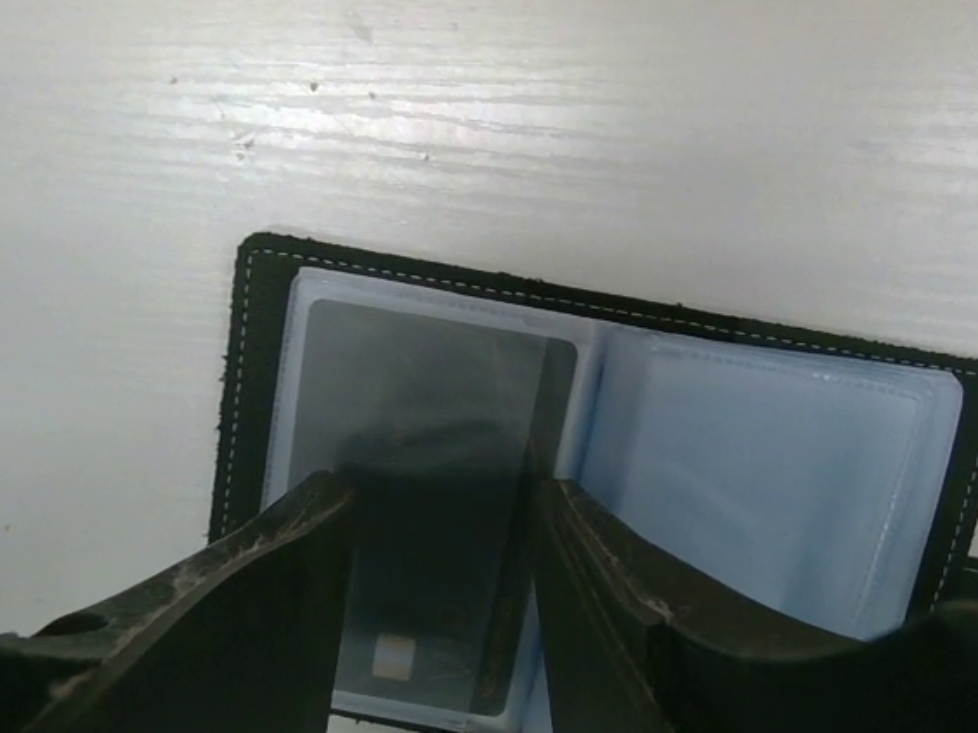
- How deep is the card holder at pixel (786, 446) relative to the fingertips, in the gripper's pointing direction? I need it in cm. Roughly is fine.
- 1 centimetre
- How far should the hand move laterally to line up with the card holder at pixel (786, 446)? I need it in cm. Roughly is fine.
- right 7 centimetres
